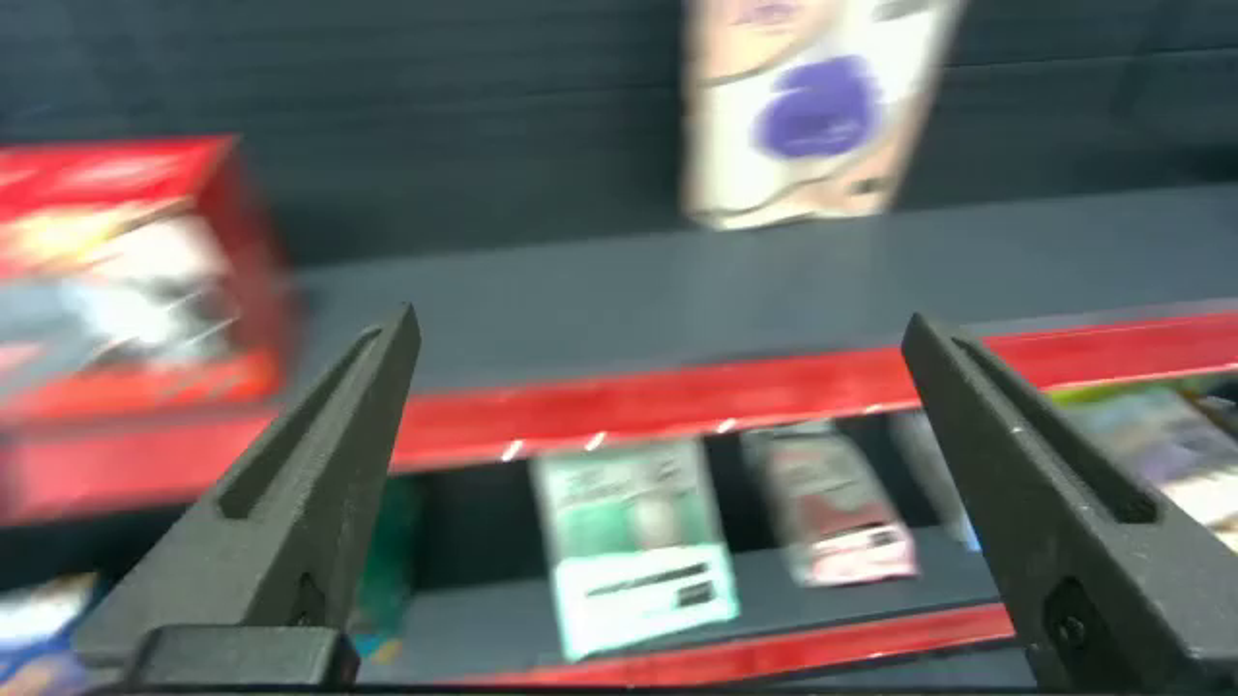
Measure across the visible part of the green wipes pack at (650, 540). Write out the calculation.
Actual span ~ 17.4 cm
Opposite edges: (551, 559), (718, 528)
Span in pixels = sqrt((718 - 551)**2 + (559 - 528)**2) = 170 px
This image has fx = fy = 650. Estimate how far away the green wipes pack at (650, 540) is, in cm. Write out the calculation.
Distance from the camera = focal length * actual span / span in pixels = 650 * 17.4 / 170 = 66.5 cm
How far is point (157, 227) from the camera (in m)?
0.29
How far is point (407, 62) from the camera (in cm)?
53.6
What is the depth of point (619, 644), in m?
0.63
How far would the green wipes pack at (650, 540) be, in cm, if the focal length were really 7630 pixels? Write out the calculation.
Distance from the camera = focal length * actual span / span in pixels = 7630 * 17.4 / 170 = 781.0 cm
